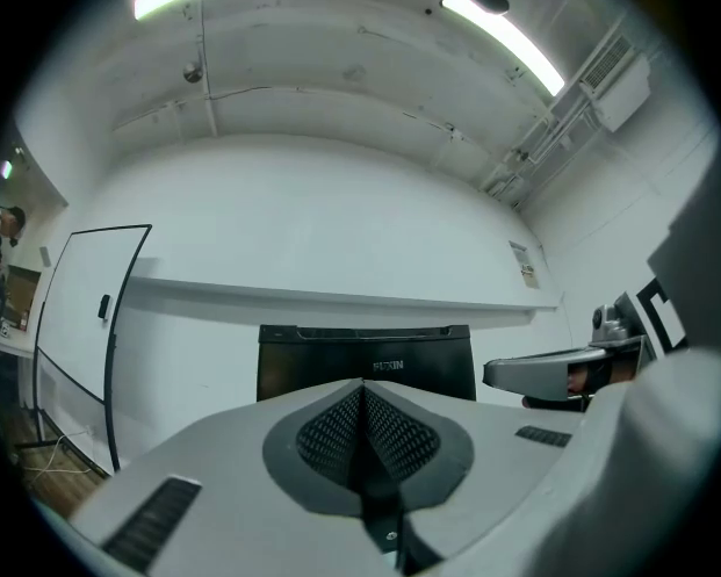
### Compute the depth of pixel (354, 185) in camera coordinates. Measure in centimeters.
Maybe 113.2 cm.

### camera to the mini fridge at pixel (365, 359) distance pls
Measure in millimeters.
The depth is 250 mm.

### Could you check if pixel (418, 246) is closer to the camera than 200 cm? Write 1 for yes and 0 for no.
1

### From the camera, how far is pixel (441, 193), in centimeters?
140.6 cm.

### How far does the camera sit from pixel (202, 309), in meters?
0.741 m, roughly.

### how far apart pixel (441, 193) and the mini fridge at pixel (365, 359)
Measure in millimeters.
Around 1689 mm.

